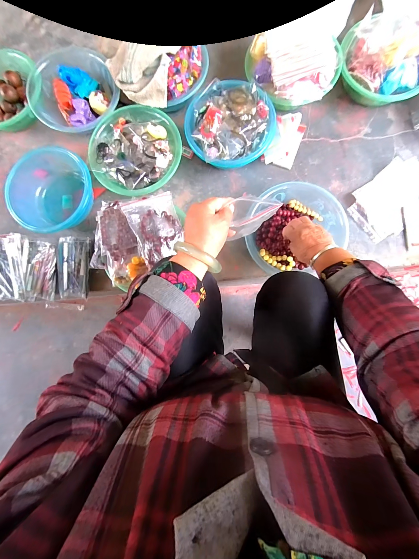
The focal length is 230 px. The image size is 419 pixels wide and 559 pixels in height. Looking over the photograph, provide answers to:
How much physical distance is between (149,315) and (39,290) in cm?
49.5

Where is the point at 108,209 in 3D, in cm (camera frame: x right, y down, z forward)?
(-23.5, -16.3, 52.2)

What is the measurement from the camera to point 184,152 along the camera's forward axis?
2.083ft

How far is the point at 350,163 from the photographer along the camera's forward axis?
0.623 metres

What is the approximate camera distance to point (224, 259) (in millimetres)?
599

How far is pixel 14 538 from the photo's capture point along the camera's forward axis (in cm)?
12.9

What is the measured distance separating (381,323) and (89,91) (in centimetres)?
87.8

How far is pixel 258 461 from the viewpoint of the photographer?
158 millimetres

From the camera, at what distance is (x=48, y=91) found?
2.066ft

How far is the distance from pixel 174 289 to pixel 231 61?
77.3cm

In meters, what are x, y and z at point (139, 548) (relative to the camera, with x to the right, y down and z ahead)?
(-0.039, 0.148, 0.124)

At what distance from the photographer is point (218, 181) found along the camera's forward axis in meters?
0.635

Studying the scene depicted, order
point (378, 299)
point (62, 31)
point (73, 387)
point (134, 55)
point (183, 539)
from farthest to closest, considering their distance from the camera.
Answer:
point (62, 31)
point (134, 55)
point (378, 299)
point (73, 387)
point (183, 539)

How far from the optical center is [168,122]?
0.581m

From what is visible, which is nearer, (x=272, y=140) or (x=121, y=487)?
(x=121, y=487)

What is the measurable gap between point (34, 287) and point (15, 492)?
1.848 feet

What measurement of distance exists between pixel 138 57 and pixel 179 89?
10.9 centimetres

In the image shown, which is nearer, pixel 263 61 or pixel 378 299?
pixel 378 299

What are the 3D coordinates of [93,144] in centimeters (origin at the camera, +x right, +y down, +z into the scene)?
(-30.1, -34.9, 58.4)

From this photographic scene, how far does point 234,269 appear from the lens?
1.990ft

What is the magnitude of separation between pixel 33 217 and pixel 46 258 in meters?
0.125

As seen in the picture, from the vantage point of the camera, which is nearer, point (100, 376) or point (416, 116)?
point (100, 376)

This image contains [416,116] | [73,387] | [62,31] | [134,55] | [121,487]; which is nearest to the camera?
[121,487]
